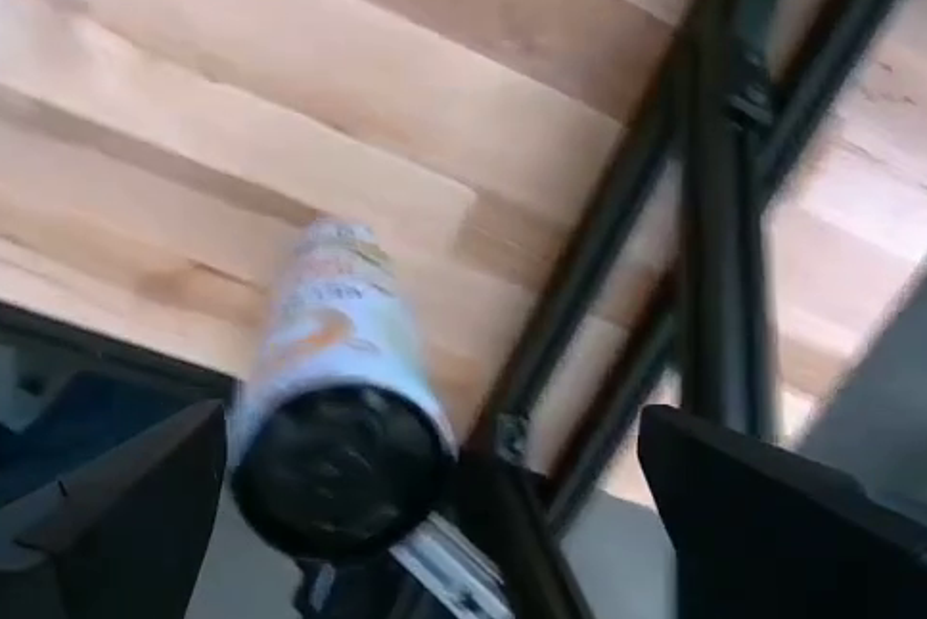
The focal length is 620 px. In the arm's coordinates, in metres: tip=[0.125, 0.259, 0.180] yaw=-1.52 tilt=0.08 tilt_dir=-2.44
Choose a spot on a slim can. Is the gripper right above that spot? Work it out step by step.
Slim can: pixel (336, 389)
Spot straight below the gripper: (390, 185)
Gap right in the picture ≈ -0.021 m
Gap up in the picture ≈ -0.012 m
Picture right, in the arm's axes = (cos(yaw), sin(yaw)) = (cos(-1.52), sin(-1.52)) = (0.051, -0.999)
Picture up, in the arm's axes = (-sin(yaw), cos(yaw)) = (0.999, 0.051)
Move = gap right × picture right + gap up × picture up = -0.021 × (0.051, -0.999) + (-0.012) × (0.999, 0.051) = (-0.013, 0.020) m
Goal = tip + move = (0.125, 0.259) + (-0.013, 0.020) = (0.112, 0.279) m
Length of the move = √((-0.013)² + 0.020²) = 0.024 m
Lined up (within 0.02 m)? 0.024 ≥ 0.02, so no
